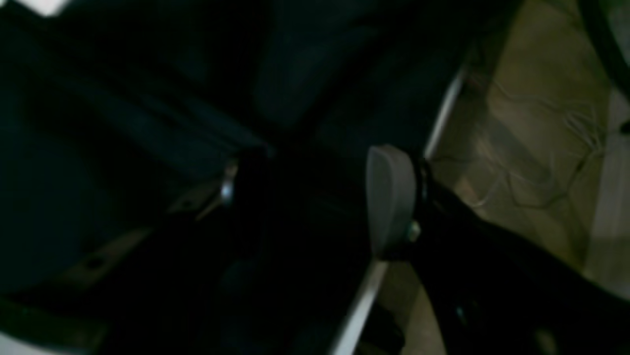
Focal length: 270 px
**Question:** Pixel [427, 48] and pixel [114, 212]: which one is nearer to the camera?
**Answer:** pixel [114, 212]

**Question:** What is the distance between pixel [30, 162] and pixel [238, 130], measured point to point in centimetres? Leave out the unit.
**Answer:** 9.1

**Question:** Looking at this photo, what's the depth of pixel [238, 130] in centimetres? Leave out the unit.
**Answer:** 14.0

